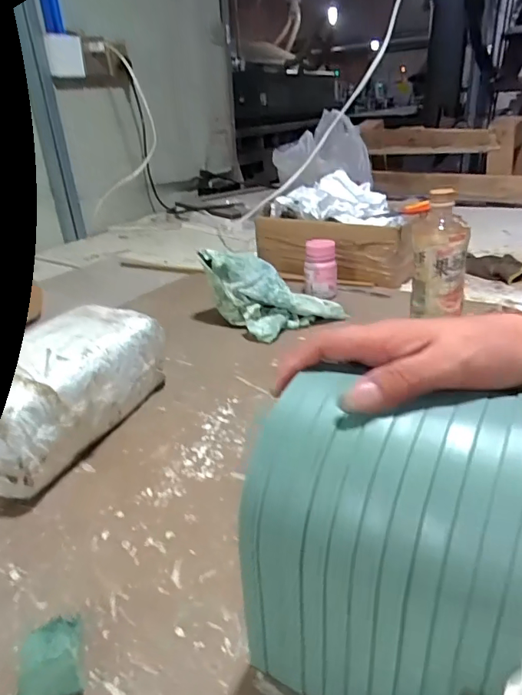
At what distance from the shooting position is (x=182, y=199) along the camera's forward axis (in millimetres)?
1912

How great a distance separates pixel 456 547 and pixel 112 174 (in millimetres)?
1777

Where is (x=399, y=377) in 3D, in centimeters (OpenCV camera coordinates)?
(6.8, 1.5, 23.6)

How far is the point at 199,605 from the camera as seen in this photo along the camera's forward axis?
0.34 metres

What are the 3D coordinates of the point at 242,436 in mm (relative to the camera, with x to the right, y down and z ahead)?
(-20, 96, 523)

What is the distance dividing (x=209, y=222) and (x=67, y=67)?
588 millimetres

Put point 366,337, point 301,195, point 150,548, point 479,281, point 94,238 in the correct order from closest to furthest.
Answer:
point 366,337 < point 150,548 < point 479,281 < point 301,195 < point 94,238

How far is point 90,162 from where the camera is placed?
1.66m

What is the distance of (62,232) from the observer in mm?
1450

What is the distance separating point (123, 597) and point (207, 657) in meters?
0.08

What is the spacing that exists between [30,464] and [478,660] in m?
0.37

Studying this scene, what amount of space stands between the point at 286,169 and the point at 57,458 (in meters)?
1.27

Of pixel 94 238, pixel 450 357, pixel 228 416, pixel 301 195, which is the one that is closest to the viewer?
pixel 450 357

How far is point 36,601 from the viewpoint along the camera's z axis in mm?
356

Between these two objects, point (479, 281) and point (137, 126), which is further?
point (137, 126)

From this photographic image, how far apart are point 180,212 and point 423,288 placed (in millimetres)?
1153

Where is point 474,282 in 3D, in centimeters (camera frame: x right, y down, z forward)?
(42.7, -13.0, 96.1)

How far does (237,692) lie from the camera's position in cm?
29.2

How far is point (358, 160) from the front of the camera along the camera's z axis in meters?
1.42

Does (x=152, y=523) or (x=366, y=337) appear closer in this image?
(x=366, y=337)

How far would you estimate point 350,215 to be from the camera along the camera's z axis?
1099 millimetres

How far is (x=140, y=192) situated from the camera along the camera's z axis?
172.4 cm

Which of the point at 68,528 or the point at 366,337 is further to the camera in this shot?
the point at 68,528
